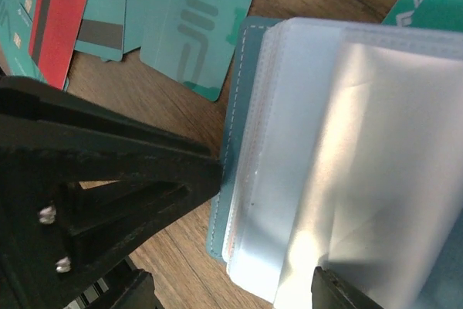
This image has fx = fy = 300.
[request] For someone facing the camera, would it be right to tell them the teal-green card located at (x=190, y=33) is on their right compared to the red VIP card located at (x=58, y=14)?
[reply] no
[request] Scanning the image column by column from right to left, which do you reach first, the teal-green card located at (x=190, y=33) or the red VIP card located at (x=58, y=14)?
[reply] the teal-green card
